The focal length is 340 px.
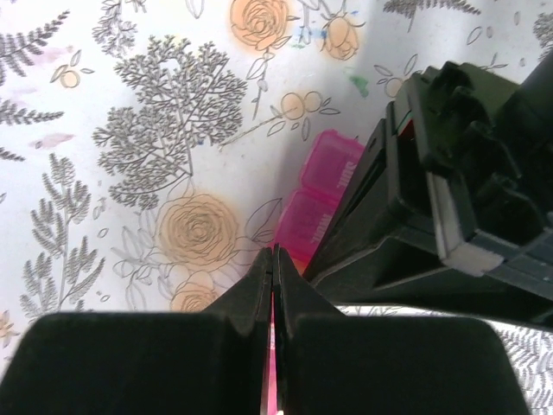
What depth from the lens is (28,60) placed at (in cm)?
14.8

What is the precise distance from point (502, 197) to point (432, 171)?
0.015 m

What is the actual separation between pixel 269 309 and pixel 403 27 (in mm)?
152

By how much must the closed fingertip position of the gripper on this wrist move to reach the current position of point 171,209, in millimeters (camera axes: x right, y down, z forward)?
(-50, -20, 18)

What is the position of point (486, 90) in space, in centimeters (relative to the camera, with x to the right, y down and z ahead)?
(6.1, -3.5, 9.7)

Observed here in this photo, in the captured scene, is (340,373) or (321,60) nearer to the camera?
(340,373)

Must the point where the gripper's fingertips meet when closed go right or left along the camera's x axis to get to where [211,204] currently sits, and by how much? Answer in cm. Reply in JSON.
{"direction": "left", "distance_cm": 3.1}

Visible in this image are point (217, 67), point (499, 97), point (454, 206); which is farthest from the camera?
point (217, 67)

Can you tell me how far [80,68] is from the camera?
0.494ft

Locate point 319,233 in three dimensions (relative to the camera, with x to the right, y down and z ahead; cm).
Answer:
(1.9, 1.0, 15.3)

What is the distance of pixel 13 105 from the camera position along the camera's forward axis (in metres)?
0.150

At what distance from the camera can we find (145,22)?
5.90 inches

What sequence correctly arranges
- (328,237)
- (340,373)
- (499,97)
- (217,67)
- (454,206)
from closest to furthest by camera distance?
(340,373) < (454,206) < (499,97) < (328,237) < (217,67)

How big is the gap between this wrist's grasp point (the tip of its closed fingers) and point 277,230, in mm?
11

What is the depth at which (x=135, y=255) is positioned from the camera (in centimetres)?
16.9

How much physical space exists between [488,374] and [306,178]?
0.122 m

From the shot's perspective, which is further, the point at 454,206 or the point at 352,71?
the point at 352,71

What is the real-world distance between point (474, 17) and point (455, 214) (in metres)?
0.153

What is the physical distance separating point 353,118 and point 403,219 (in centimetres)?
10.2

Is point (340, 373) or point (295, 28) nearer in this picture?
point (340, 373)

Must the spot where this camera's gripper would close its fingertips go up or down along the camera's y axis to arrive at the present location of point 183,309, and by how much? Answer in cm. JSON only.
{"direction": "down", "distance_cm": 3.3}

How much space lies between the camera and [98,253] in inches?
6.58

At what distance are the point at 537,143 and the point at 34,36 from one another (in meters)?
0.189

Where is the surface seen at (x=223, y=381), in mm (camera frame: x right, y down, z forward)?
(-6, 20, 39)

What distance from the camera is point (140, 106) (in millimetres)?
156

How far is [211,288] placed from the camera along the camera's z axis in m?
0.177

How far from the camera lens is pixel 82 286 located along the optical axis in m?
0.170
